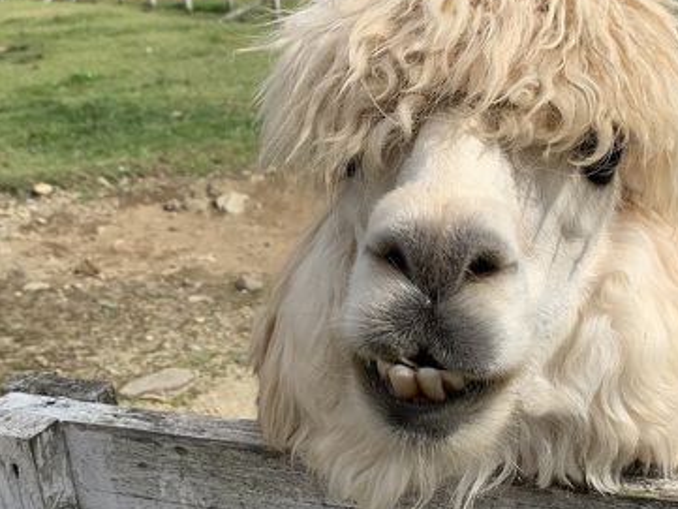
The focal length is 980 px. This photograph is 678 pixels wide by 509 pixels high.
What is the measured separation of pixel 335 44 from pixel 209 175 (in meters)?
6.49

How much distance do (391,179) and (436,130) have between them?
0.44 ft

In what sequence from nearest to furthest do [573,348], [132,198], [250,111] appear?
1. [573,348]
2. [132,198]
3. [250,111]

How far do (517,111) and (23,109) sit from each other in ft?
34.5

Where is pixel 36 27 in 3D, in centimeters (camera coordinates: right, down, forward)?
(-649, -489, 2115)

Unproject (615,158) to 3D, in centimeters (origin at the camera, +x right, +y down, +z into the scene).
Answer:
(48, -16, 167)

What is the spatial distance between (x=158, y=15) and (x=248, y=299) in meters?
19.0

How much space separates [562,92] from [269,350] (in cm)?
75

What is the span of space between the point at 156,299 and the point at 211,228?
125 centimetres

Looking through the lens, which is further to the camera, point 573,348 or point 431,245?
point 573,348

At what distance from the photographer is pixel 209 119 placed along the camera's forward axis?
10.0 meters

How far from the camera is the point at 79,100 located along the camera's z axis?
458 inches

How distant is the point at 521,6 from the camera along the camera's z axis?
5.29 feet

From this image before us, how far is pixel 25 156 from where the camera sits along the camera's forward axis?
881 centimetres

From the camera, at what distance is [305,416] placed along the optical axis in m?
1.65

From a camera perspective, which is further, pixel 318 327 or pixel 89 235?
pixel 89 235

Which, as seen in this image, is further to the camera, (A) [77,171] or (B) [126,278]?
(A) [77,171]

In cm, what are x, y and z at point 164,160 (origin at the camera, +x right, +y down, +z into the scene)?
(-150, -81, 845)

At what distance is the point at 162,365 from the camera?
526 cm

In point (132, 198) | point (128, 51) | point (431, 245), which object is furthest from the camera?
point (128, 51)

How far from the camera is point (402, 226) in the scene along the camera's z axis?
140cm

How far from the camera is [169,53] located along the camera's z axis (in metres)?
16.1

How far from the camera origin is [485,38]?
1.57m
